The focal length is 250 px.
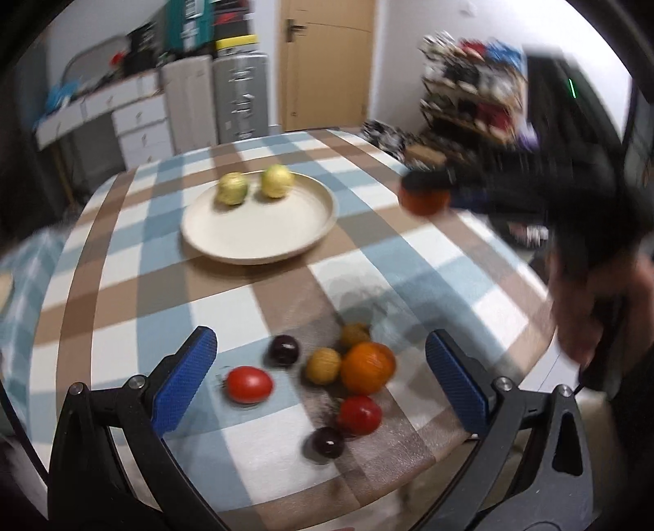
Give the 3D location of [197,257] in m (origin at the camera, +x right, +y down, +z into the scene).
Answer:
(-0.162, 0.001, 0.305)

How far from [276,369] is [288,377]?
0.01 m

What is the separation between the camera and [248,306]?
256mm

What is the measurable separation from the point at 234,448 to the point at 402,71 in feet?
9.70

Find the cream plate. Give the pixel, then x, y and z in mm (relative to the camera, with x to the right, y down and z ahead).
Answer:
(262, 241), at (-77, -20, 325)

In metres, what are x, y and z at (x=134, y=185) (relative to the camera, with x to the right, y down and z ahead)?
(-0.448, -0.173, 0.466)

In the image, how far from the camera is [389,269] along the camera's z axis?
304mm

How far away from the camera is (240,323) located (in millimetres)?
240

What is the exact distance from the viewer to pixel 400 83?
2106 millimetres

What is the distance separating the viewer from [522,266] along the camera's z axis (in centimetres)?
31.4

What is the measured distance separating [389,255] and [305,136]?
1.661 feet

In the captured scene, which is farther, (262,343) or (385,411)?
(262,343)

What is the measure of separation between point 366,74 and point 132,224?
2.89m

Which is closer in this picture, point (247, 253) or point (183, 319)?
point (183, 319)

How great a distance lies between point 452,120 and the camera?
1414 mm

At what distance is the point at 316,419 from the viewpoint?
0.18m

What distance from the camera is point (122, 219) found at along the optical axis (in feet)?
1.20

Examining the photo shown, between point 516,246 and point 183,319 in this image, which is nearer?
point 183,319
